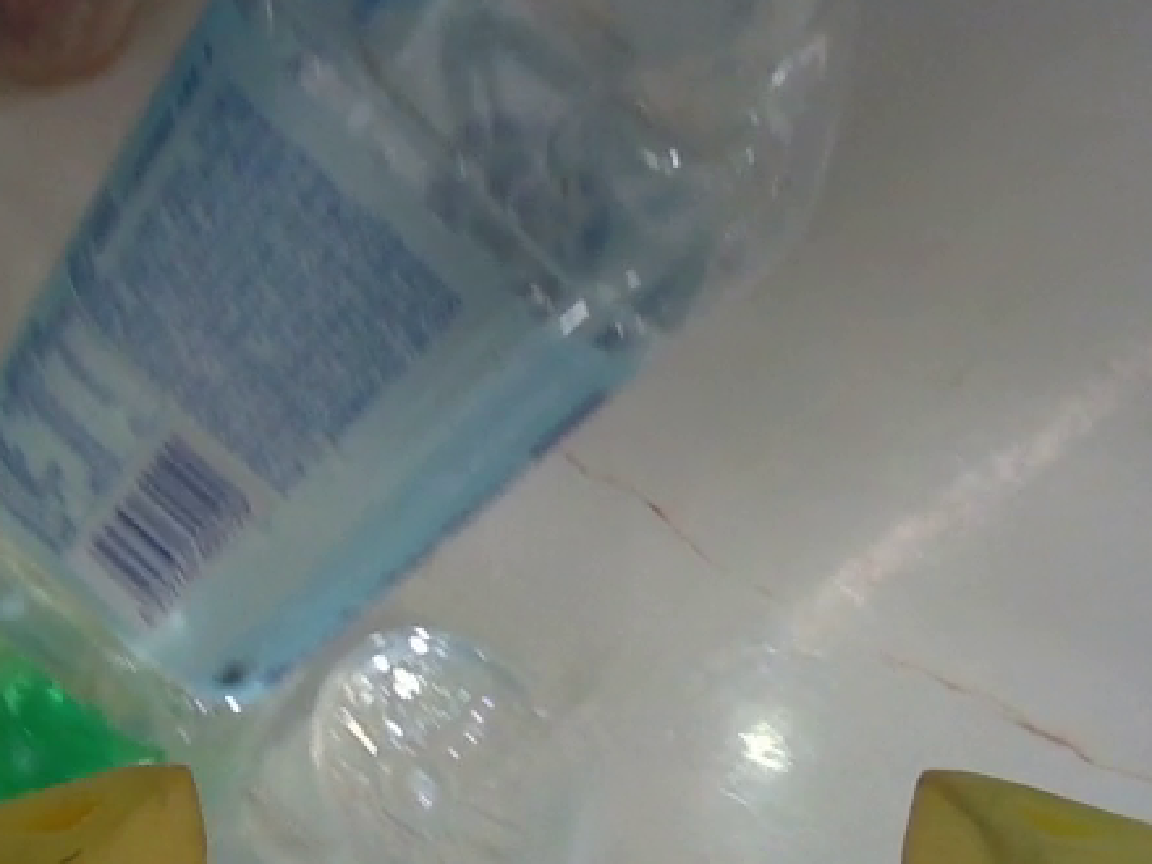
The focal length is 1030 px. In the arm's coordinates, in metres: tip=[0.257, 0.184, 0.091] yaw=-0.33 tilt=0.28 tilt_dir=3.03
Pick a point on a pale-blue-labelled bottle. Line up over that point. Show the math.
Pale-blue-labelled bottle: at (289, 349)
Going straight down, the gripper lands at: (693, 432)
Error right in the image ≈ -0.032 m
Error up in the image ≈ 0.035 m
Image right, in the arm's axes = (cos(yaw), sin(yaw)) = (cos(-0.33), sin(-0.33)) = (0.946, -0.324)
Image up, in the arm's axes = (-sin(yaw), cos(yaw)) = (0.324, 0.946)
Move = error right · image right + error up · image up = -0.032 · (0.946, -0.324) + 0.035 · (0.324, 0.946) = (-0.019, 0.043) m
Target = tip + move = (0.257, 0.184) + (-0.019, 0.043) = (0.238, 0.227) m
Distance to move = √((-0.019)² + 0.043²) = 0.047 m
Already lined up (within 0.02 m)? 0.047 ≥ 0.02, so no
